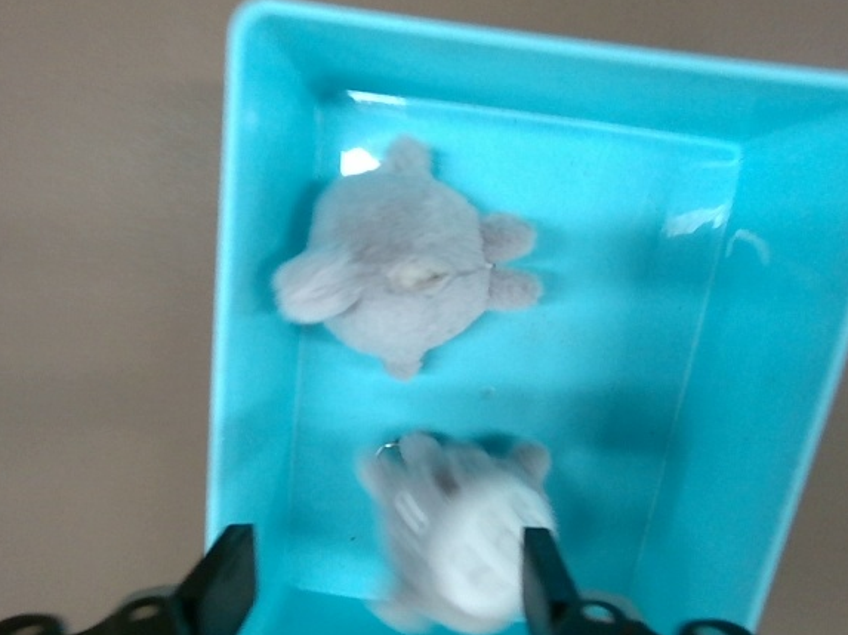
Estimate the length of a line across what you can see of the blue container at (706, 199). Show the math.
Real span: about 24.4 cm
Edge pixels: (215, 348), (838, 378)
Apparent span = sqrt((838 - 215)^2 + (378 - 348)^2) = 624 px
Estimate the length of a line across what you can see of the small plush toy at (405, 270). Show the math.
Real span: about 9.5 cm
Edge pixels: (318, 204), (472, 321)
Apparent span = sqrt((472 - 318)^2 + (321 - 204)^2) = 193 px
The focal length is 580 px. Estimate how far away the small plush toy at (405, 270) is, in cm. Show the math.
Depth = focal length * real span / apparent span = 580 * 9.5 / 193 = 28.5 cm
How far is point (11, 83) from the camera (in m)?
0.296
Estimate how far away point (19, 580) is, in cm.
37.2
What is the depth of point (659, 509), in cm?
33.8
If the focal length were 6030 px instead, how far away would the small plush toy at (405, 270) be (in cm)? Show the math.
Depth = focal length * real span / apparent span = 6030 * 9.5 / 193 = 296.8 cm
